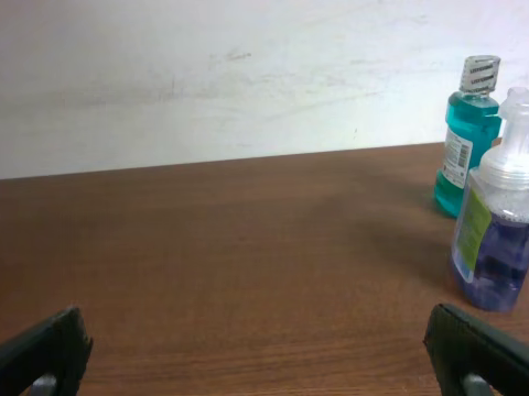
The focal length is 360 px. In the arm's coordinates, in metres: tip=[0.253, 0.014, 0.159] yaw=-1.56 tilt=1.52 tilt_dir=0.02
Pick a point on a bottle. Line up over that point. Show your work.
Bottle: pixel (506, 210)
Spot straight below the gripper: below the picture
Offset right in the picture ≈ 0.176 m
Offset up in the picture ≈ 0.160 m
Picture right, in the arm's axes = (cos(yaw), sin(yaw)) = (cos(-1.56), sin(-1.56)) = (0.011, -1.000)
Picture up, in the arm's axes = (-sin(yaw), cos(yaw)) = (1.000, 0.011)
Move = offset right · picture right + offset up · picture up = 0.176 · (0.011, -1.000) + 0.160 · (1.000, 0.011) = (0.162, -0.174) m
Goal = tip + move = (0.253, 0.014) + (0.162, -0.174) = (0.415, -0.160) m
Distance to move = √(0.162² + (-0.174)²) = 0.238 m
Lined up before the move (within 0.02 m)? 0.238 ≥ 0.02, so no
